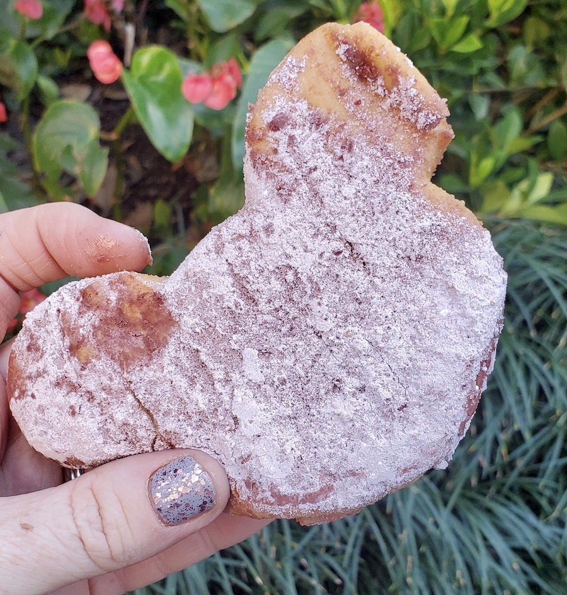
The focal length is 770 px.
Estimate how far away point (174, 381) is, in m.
0.32
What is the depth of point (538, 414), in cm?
51.3
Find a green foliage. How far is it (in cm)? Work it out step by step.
Position in the image: (160, 101)
Edge pixels: (144, 48), (178, 160)
Size in the image = √((178 - 144)² + (160 - 48)²) = 117 px
True size ≈ 6.5 cm
Depth = focal length × true size / size in the image = 770 × 6.5 / 117 = 42.8 cm
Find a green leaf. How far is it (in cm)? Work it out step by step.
Position in the image: (252, 89)
Edge pixels: (234, 167), (274, 39)
Size in the image = √((274 - 234)² + (167 - 39)²) = 134 px
True size ≈ 7.5 cm
Depth = focal length × true size / size in the image = 770 × 7.5 / 134 = 43.1 cm
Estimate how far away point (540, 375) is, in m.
0.51
